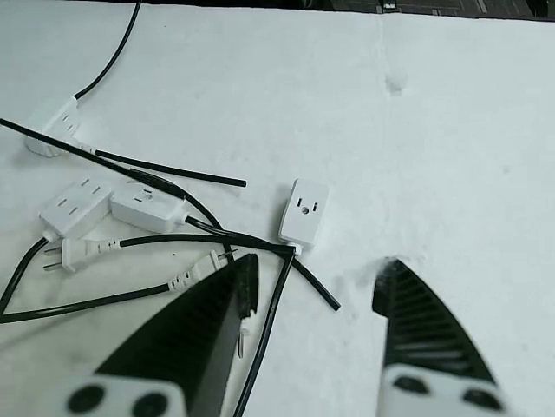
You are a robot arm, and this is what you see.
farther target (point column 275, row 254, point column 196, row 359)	point column 275, row 254
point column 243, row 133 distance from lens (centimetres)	34.3
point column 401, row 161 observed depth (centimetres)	33.2
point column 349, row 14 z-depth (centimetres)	42.9
